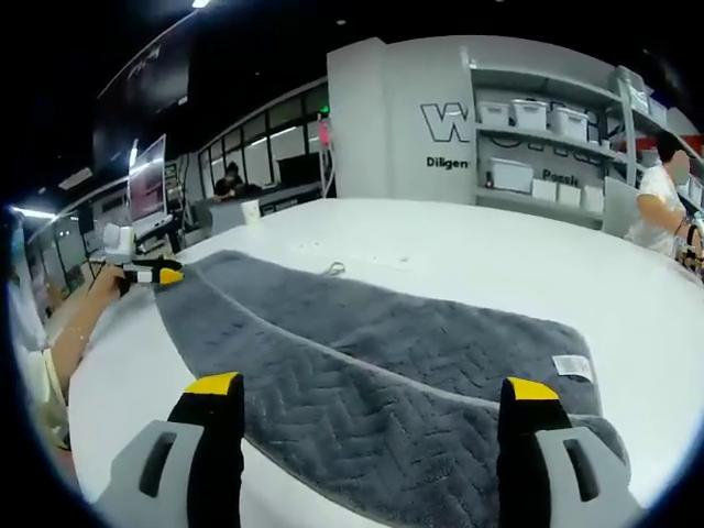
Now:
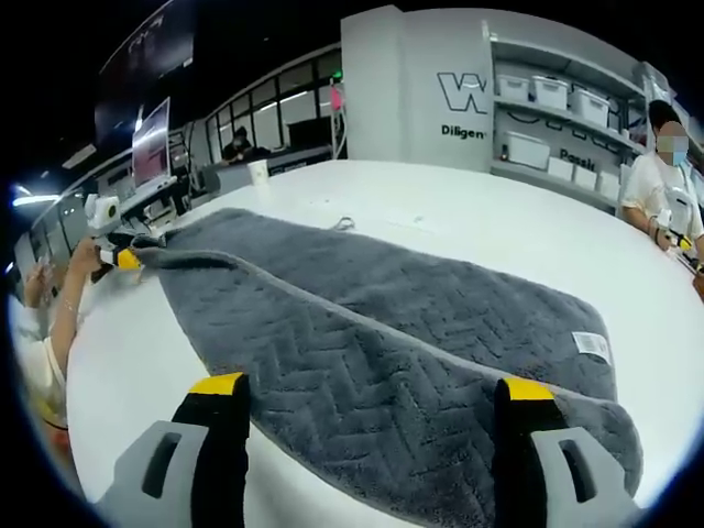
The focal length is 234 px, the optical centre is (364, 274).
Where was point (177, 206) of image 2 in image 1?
[172, 242]
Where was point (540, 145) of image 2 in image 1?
[524, 169]
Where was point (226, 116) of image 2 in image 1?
[217, 150]
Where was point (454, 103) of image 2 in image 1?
[438, 134]
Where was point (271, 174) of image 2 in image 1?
[262, 213]
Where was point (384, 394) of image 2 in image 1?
[377, 423]
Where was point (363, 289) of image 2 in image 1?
[355, 332]
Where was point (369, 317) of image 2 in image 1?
[360, 359]
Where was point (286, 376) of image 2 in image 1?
[289, 411]
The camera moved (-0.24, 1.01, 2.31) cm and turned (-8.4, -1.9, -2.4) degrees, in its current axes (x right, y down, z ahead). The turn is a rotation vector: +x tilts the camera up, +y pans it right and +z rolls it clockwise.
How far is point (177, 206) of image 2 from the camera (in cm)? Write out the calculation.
Match in image 1: (172, 242)
Lens distortion: too large to triangulate
Depth by eye ≈ 59.4 cm
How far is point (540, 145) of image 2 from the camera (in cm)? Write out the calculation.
Match in image 1: (524, 169)
Lens distortion: too large to triangulate
Depth by eye ≈ 130.2 cm
